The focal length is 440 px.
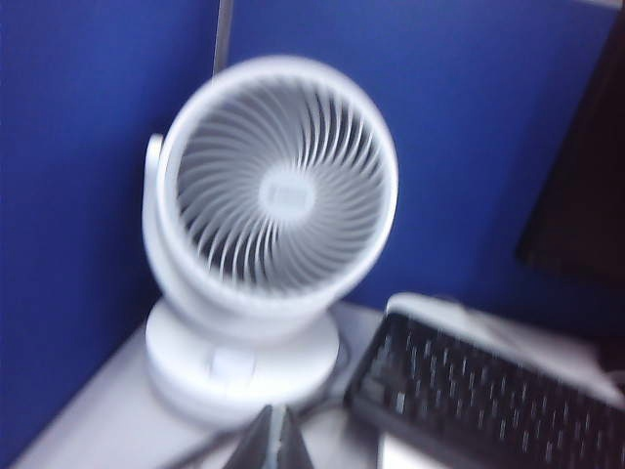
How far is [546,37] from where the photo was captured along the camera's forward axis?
18.00 inches

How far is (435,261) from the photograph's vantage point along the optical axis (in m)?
0.579

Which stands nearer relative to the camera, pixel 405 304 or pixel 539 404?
pixel 539 404

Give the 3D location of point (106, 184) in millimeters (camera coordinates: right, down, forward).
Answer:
(-182, -44, 378)

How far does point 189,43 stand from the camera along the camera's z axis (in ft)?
1.488

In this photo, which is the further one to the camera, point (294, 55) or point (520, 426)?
point (294, 55)

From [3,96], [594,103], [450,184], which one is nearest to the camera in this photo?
[3,96]

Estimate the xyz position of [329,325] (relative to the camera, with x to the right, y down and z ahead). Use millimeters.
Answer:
(10, 104, 511)

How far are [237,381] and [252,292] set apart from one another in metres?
0.090

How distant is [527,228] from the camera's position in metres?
0.437

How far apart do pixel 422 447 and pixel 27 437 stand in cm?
31.5

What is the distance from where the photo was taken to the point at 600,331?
578mm

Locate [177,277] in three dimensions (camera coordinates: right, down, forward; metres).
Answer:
(-0.128, 0.037, 0.396)

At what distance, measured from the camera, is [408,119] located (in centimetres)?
51.1

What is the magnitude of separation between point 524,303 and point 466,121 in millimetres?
253

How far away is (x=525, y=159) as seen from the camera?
509 mm

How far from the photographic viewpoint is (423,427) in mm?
372

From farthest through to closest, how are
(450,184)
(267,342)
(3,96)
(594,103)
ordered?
1. (450,184)
2. (267,342)
3. (594,103)
4. (3,96)

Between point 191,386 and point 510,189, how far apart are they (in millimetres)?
409

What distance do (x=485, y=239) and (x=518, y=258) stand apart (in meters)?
0.116

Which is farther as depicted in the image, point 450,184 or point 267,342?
point 450,184

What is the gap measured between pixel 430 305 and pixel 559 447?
0.241 m

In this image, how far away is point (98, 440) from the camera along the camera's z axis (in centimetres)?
37.6
